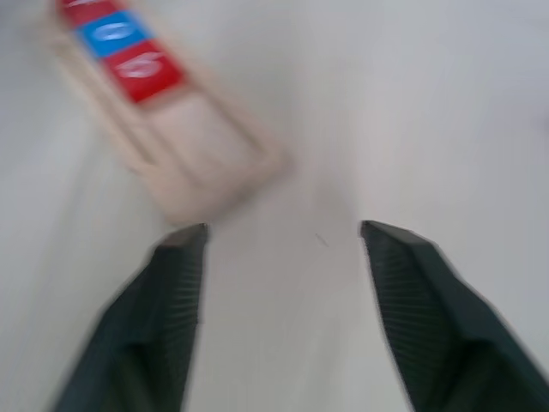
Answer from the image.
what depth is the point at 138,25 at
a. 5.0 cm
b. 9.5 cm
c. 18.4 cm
c
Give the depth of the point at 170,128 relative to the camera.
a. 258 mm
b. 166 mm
b
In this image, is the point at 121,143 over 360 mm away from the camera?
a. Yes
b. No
b
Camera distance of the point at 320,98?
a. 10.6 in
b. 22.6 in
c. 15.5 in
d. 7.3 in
d
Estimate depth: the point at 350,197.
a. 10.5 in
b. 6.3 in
b
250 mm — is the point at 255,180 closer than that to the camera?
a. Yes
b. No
a
